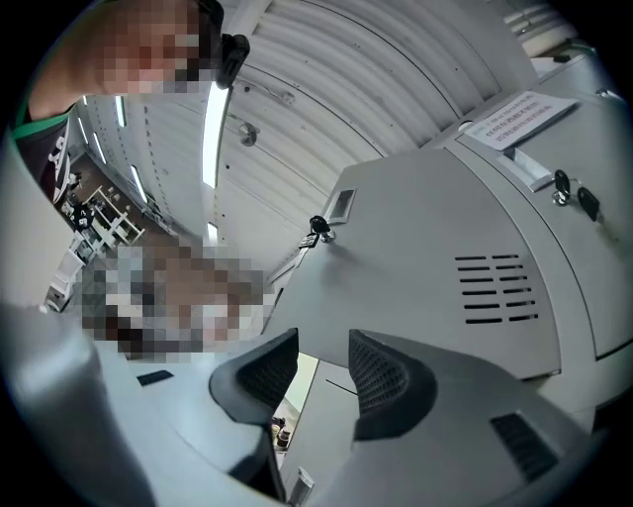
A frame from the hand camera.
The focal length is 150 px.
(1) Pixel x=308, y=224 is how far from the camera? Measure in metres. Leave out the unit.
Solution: 2.17
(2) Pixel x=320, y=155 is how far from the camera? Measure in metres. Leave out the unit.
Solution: 1.33
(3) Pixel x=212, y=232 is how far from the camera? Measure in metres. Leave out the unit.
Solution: 2.58
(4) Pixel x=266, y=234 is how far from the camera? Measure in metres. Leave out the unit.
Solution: 2.69
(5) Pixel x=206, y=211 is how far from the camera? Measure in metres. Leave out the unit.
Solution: 2.65
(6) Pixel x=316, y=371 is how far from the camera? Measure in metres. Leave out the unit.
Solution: 0.21
